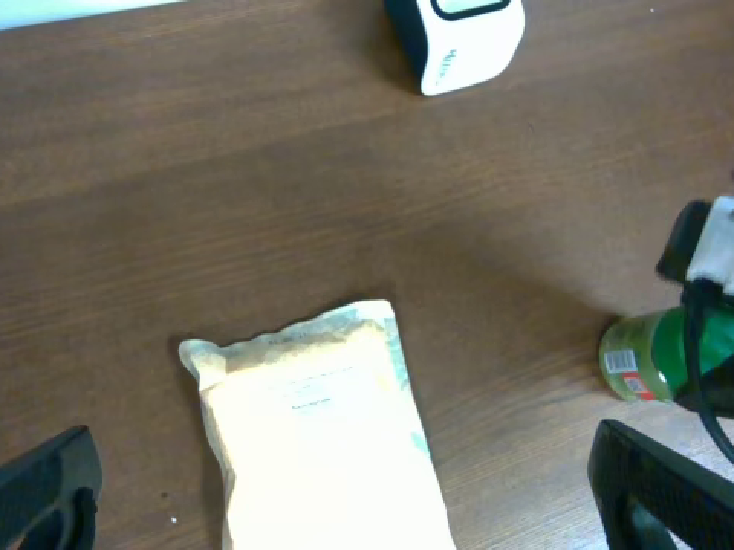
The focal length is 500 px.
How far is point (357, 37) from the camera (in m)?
0.437
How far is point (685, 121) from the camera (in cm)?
47.0
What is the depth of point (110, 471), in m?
0.317
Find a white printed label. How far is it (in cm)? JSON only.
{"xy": [620, 359], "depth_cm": 36.1}
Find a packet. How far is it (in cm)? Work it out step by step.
Position in the image: (311, 413)
Edge pixels: (222, 467), (419, 422)
Size in pixels = sqrt((419 - 222)^2 + (467 - 422)^2) = 202 px
Physical size: about 13.3 cm
Distance = focal length * physical size / size in pixels = 500 * 13.3 / 202 = 32.9 cm
